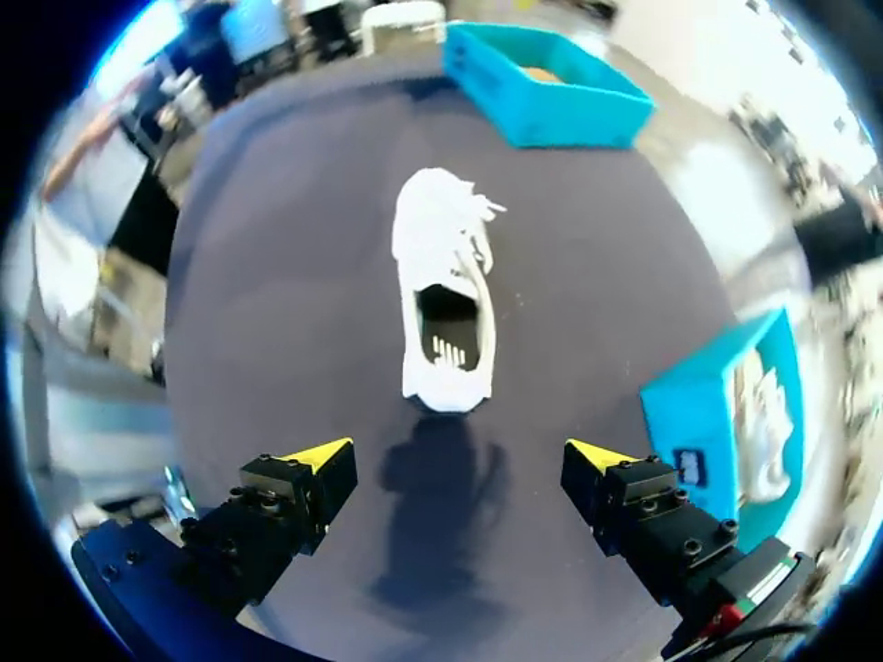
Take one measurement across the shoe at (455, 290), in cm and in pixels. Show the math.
Real size ≈ 7.4 cm
Edges: (400, 287), (488, 293)
Size in the image = √((488 - 400)² + (293 - 287)²) = 88 px
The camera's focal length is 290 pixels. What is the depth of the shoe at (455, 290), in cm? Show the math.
Distance = focal length × real size / size in the image = 290 × 7.4 / 88 = 24.4 cm
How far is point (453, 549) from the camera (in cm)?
26.5
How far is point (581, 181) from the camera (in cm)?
40.1
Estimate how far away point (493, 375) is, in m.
0.315
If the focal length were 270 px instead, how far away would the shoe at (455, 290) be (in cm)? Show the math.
Distance = focal length × real size / size in the image = 270 × 7.4 / 88 = 22.7 cm
